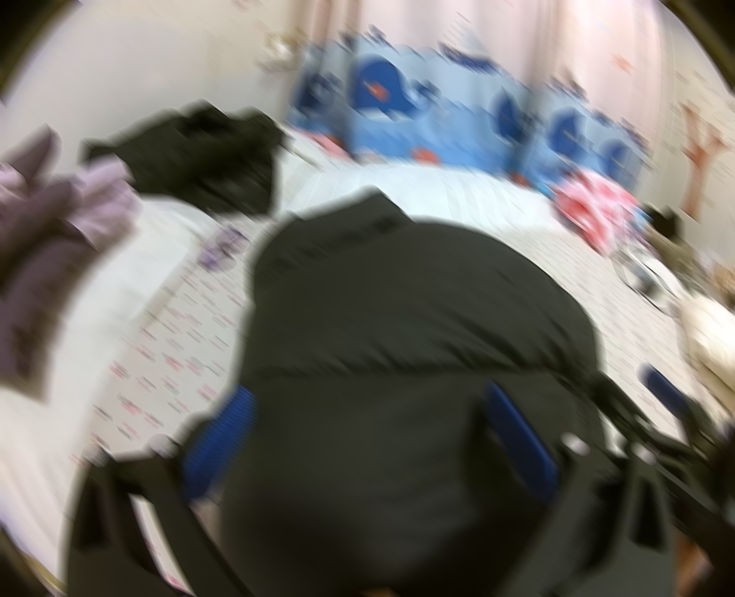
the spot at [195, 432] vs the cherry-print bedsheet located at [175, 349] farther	The cherry-print bedsheet located at [175, 349].
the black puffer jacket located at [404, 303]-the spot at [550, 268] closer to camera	The black puffer jacket located at [404, 303].
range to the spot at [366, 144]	0.857 metres.
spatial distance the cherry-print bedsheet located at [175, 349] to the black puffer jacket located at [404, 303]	0.285 metres.
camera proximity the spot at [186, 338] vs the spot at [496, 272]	The spot at [496, 272].
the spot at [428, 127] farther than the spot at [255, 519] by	0.754 metres.
